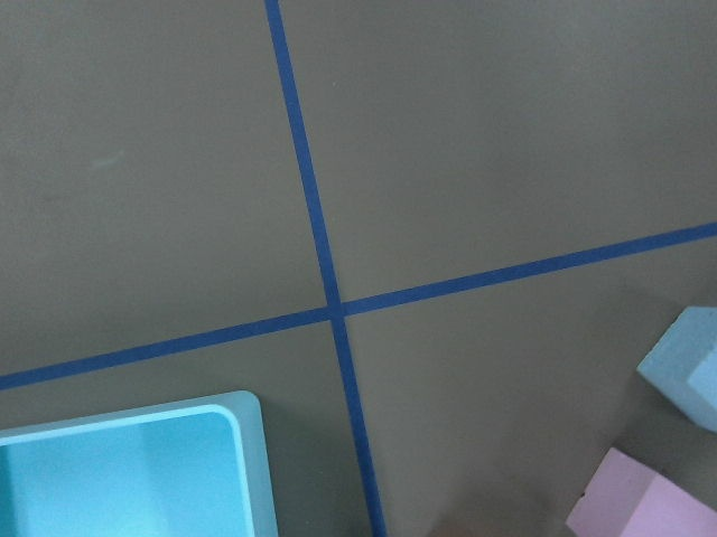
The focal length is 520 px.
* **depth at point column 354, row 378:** 377mm
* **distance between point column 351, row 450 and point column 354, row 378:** 51mm
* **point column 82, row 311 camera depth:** 377mm
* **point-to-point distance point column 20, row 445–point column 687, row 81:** 558mm
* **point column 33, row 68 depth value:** 384mm
